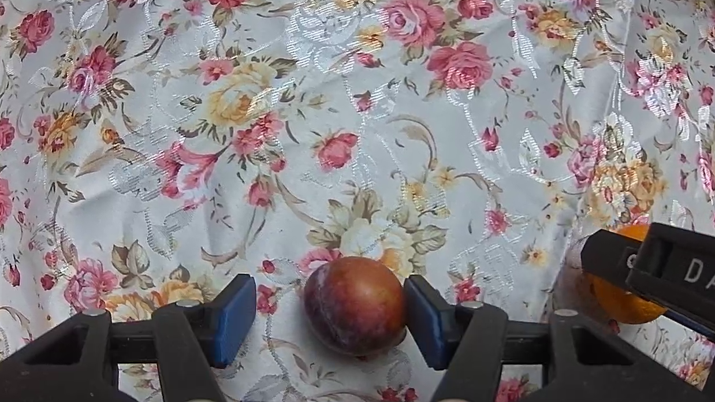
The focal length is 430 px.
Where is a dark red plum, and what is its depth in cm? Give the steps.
Pixel: (354, 304)
Opposite edges: (354, 256), (354, 356)
Apparent size = 356 - 256 = 100 px
True size ≈ 3.4 cm
Depth = focal length * true size / apparent size = 430 * 3.4 / 100 = 14.6 cm
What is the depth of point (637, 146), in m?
0.180
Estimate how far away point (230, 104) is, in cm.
17.2
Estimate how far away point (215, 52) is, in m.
0.175
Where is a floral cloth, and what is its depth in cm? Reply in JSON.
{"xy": [268, 38], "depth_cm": 17.6}
